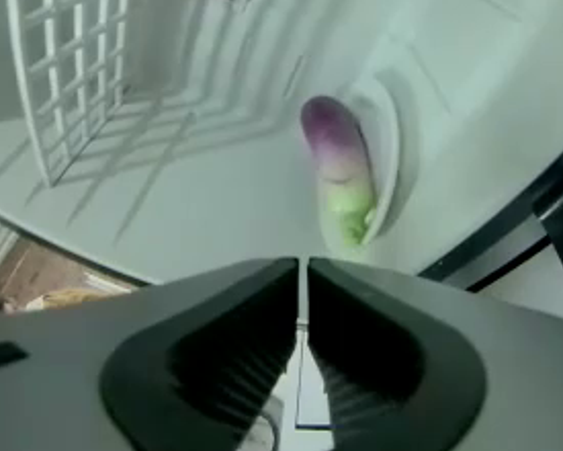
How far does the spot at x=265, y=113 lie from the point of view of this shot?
35 cm.
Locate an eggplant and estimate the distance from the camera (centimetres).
x=338, y=158, 24 cm
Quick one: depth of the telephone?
No telephone in this image.
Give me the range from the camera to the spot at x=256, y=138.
34 cm.
